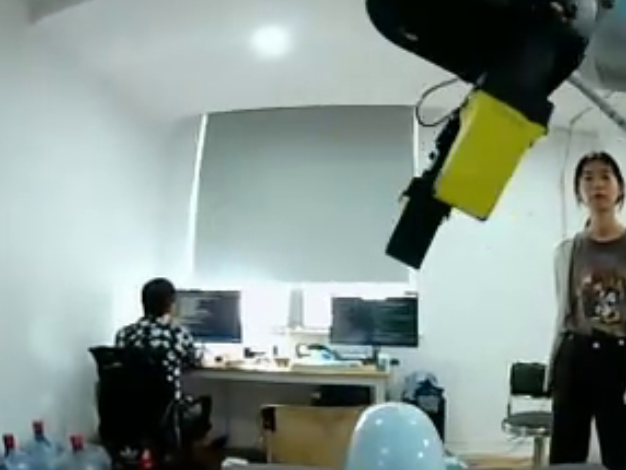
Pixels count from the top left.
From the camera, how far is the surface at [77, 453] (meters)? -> 1.63 metres
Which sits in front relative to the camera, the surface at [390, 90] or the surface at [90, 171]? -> The surface at [90, 171]
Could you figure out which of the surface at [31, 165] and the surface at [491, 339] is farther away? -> The surface at [491, 339]
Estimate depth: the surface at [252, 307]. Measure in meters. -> 3.05 metres
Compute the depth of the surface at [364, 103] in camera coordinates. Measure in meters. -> 3.22 metres
